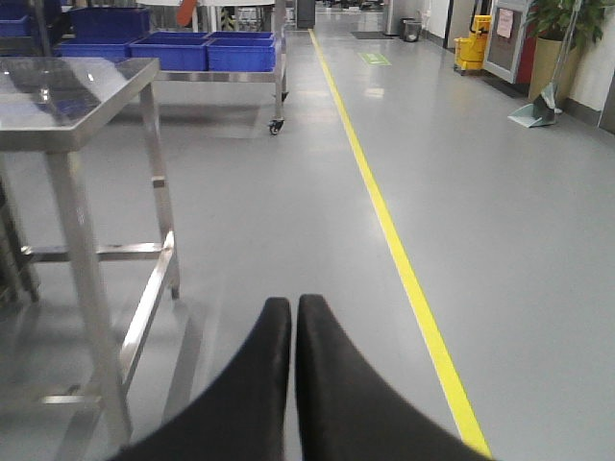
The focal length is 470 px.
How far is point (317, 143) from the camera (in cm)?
292.0
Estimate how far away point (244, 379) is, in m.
0.080
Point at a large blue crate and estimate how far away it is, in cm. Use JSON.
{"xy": [229, 55], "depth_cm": 296.3}
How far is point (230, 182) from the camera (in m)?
2.397
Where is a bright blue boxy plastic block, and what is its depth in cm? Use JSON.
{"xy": [180, 53], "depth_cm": 292.6}
